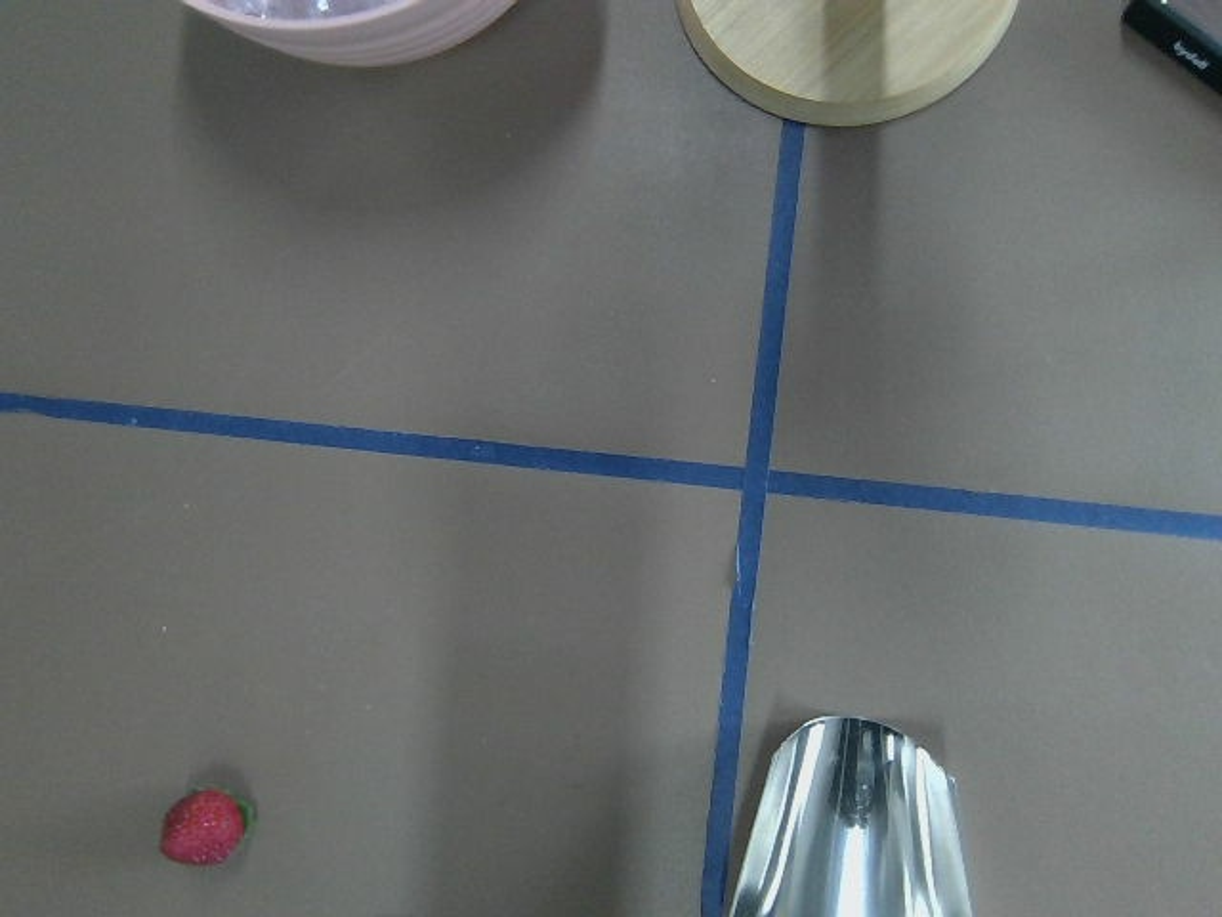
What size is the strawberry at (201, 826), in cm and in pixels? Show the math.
Actual size: about 3.3 cm
Opposite edges: (168, 810), (238, 845)
Size in the image = sqrt((238 - 168)^2 + (845 - 810)^2) = 78 px
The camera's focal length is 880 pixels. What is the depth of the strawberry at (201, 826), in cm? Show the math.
Distance = focal length * actual size / size in the image = 880 * 3.3 / 78 = 37.2 cm
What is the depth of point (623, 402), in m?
0.385
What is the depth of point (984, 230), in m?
0.373
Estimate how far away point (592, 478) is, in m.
0.385
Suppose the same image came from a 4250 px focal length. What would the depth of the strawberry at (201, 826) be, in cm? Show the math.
Distance = focal length * actual size / size in the image = 4250 * 3.3 / 78 = 179.8 cm
